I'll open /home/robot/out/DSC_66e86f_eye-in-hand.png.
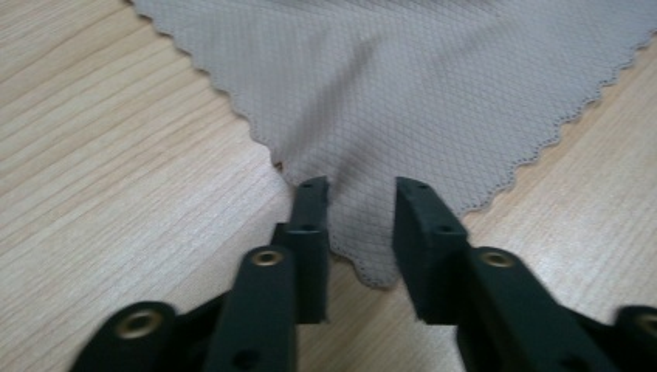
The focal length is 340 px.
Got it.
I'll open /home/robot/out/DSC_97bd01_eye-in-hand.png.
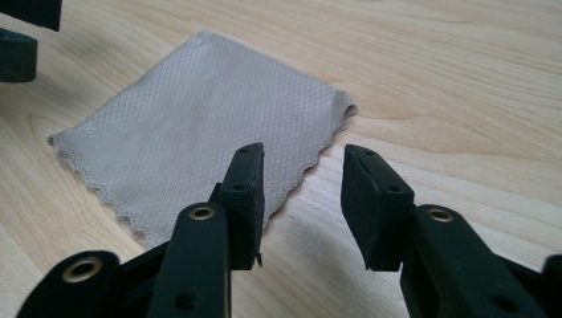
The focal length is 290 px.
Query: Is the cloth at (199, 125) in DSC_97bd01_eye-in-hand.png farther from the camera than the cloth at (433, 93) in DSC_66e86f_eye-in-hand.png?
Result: Yes
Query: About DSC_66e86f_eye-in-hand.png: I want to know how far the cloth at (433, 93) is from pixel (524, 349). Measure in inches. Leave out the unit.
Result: 4.1
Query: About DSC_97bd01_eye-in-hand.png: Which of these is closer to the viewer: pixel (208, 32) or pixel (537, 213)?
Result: pixel (537, 213)
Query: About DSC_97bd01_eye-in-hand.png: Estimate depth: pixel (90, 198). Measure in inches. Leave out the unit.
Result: 5.9
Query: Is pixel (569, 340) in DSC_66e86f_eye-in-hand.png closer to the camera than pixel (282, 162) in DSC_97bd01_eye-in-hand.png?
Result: Yes
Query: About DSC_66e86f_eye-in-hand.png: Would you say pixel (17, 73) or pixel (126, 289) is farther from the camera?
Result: pixel (17, 73)
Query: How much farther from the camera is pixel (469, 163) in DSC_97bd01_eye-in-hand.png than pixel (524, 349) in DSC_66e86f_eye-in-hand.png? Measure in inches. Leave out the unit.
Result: 3.8
